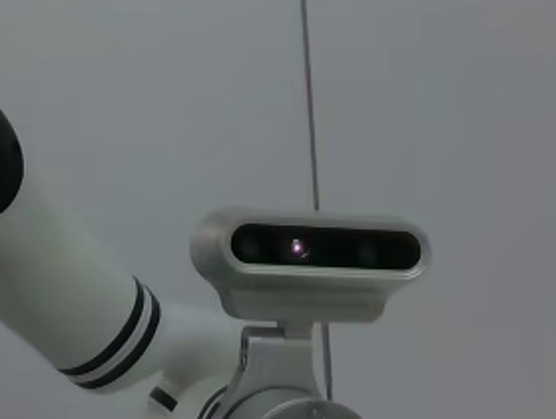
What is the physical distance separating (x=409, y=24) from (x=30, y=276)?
41.1 cm

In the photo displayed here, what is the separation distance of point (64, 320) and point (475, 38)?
42.4 cm

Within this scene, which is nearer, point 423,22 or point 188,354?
point 188,354

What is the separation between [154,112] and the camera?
81.1cm

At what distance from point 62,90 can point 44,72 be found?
17 millimetres

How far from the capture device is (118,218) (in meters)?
0.808

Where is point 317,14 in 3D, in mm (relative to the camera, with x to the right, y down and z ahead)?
(27, -132, 823)

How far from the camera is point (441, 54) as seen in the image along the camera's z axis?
831 mm

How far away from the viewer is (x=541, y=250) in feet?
2.754

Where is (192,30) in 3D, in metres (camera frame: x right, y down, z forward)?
(-0.058, -0.121, 0.813)

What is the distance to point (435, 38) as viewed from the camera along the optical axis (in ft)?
2.726

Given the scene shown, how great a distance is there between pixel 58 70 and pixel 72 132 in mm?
43

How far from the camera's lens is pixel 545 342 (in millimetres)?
840

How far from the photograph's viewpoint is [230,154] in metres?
0.816

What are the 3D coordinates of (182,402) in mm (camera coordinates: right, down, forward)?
(-43, 87, 547)

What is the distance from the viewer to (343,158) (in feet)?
2.703

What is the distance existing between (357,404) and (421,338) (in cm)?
6.2

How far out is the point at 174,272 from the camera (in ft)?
2.664

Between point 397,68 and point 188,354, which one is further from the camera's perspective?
point 397,68

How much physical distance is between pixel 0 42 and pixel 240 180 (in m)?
0.187
